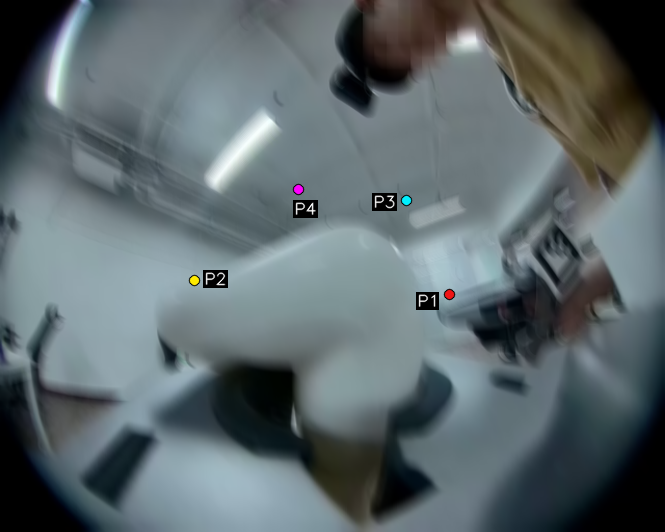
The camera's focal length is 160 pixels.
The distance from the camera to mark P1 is three hundred sixty-five centimetres.
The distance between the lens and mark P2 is two hundred seventeen centimetres.
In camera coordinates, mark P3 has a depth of three hundred sixty-three centimetres.
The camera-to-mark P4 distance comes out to three hundred twenty-five centimetres.
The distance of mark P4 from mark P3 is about two hundred sixty-eight centimetres.
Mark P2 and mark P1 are five hundred seventy-five centimetres apart.
